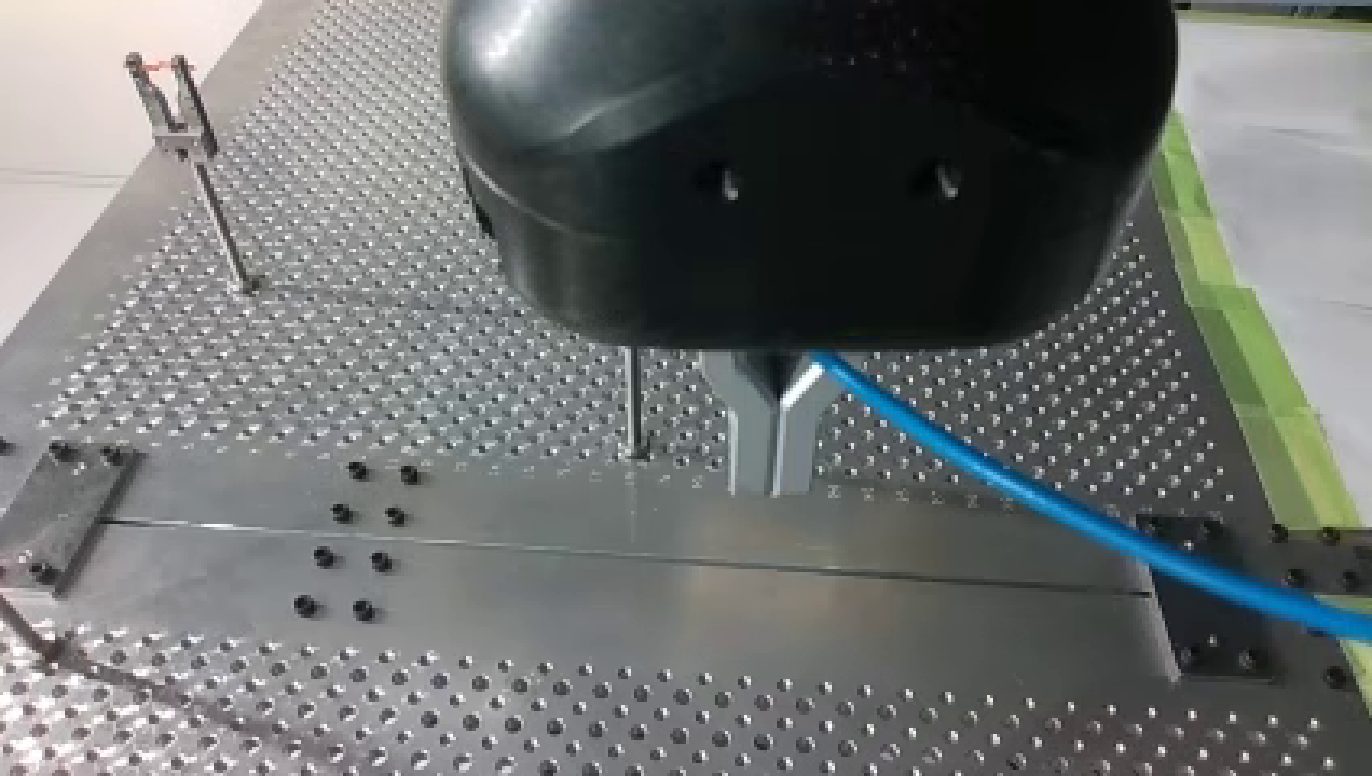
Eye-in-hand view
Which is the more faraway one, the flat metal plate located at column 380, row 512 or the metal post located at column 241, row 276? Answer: the metal post
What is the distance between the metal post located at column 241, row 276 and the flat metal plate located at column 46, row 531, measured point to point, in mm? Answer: 212 mm
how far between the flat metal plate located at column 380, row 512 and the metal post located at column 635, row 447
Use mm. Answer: 149 mm
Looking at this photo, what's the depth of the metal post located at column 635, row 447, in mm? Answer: 586 mm
